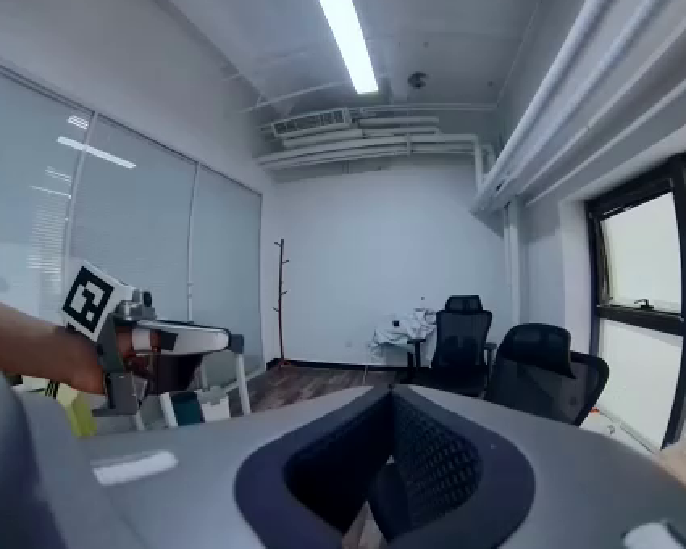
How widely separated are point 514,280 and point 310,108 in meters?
3.084

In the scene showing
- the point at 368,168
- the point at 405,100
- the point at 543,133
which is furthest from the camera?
the point at 368,168

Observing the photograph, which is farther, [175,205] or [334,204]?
[334,204]

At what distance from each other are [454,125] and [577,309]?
7.782ft

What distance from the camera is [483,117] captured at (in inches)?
89.40

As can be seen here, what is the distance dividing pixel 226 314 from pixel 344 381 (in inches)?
60.12

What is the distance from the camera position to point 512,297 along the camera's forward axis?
2046 millimetres

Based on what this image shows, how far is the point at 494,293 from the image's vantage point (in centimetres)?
243.9

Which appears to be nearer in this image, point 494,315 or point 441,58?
point 441,58

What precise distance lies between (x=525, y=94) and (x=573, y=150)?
0.871 meters

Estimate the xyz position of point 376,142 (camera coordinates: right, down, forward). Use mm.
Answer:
(337, -1472, 2507)

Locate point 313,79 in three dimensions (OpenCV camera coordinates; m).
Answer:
(-0.388, -2.020, 2.184)

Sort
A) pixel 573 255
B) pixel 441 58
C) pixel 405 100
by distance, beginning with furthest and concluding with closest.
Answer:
pixel 405 100 > pixel 441 58 > pixel 573 255

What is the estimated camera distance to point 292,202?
3.306 metres

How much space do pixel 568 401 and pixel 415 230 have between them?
242.1 cm

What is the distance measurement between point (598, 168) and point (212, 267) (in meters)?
3.311

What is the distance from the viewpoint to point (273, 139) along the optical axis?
3140 millimetres

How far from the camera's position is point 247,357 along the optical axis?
2.989 metres

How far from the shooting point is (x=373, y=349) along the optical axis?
2404mm

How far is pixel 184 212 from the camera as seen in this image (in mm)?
2130

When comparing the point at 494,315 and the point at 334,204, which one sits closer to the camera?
the point at 494,315

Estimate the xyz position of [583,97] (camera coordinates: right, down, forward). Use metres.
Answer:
(1.008, -0.791, 0.590)

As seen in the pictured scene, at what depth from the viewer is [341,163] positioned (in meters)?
3.113
